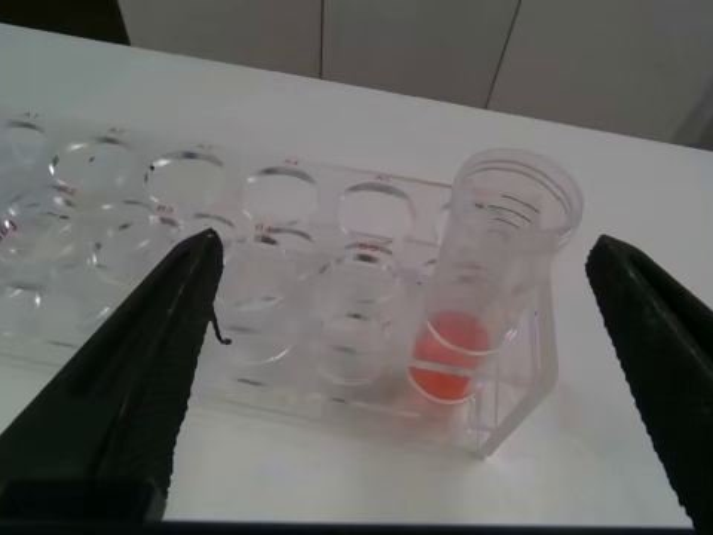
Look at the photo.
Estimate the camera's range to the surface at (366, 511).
6.9 in.
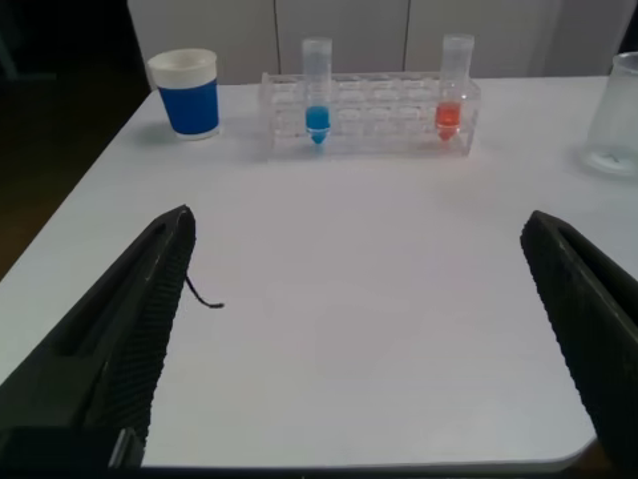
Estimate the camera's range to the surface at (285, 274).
13.8 in.
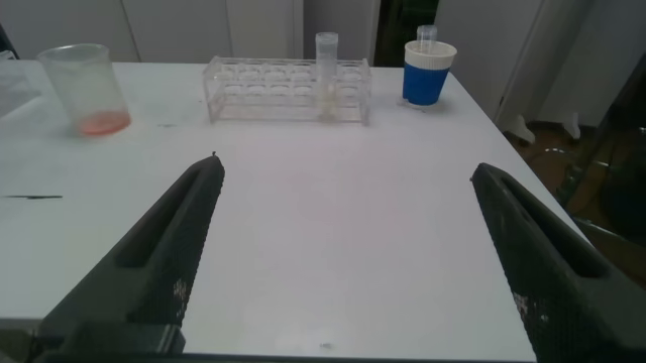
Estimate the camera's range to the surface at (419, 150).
17.4 in.
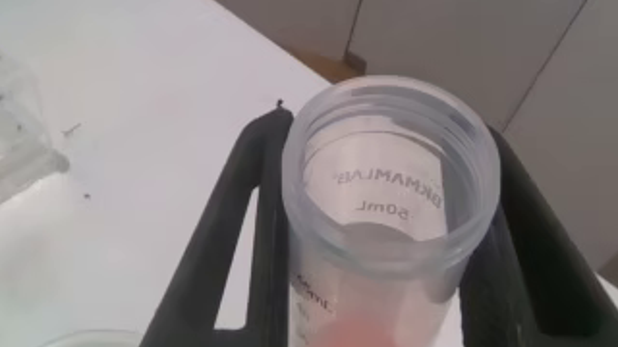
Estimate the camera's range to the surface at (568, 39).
42.5 in.
